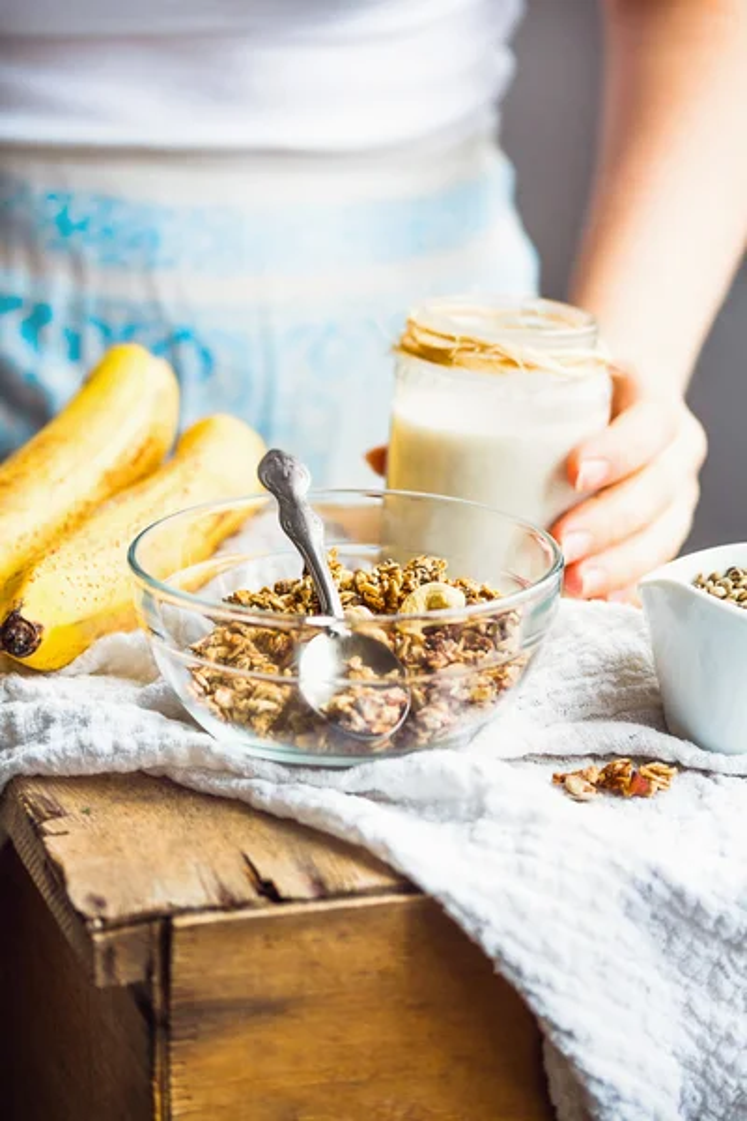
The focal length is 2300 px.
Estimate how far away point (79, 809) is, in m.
0.787
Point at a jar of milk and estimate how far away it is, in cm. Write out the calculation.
Location: (497, 402)
Edges: (426, 492), (572, 307)
Size in the image = √((572 − 426)² + (492 − 307)²) = 236 px
Actual size ≈ 10.0 cm
Depth = focal length × actual size / size in the image = 2300 × 10.0 / 236 = 97.5 cm
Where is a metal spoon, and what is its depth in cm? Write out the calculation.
Location: (337, 638)
Edges: (273, 451), (374, 738)
Size in the image = √((374 − 273)² + (738 − 451)²) = 304 px
Actual size ≈ 10.4 cm
Depth = focal length × actual size / size in the image = 2300 × 10.4 / 304 = 78.7 cm
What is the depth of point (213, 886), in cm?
73.9
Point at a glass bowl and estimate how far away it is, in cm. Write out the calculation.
Location: (271, 641)
Edges: (144, 623), (551, 611)
Size in the image = √((551 − 144)² + (623 − 611)²) = 407 px
Actual size ≈ 14.4 cm
Depth = focal length × actual size / size in the image = 2300 × 14.4 / 407 = 81.4 cm
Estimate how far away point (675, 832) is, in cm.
78.7
